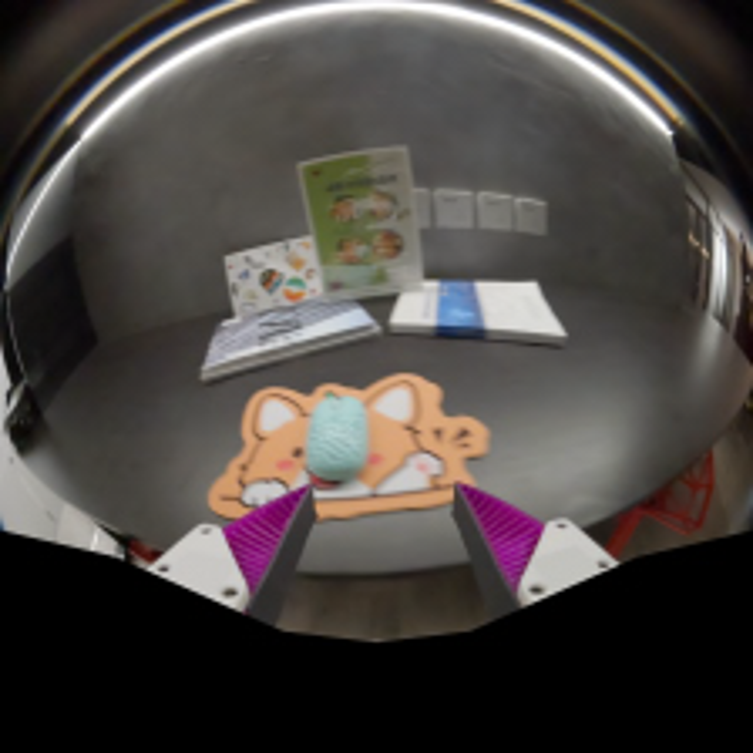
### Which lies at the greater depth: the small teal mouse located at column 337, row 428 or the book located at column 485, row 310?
I'd go with the book.

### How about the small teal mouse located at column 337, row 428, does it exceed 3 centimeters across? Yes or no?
Yes.

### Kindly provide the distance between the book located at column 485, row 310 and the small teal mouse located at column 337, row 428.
approx 36.5 centimeters

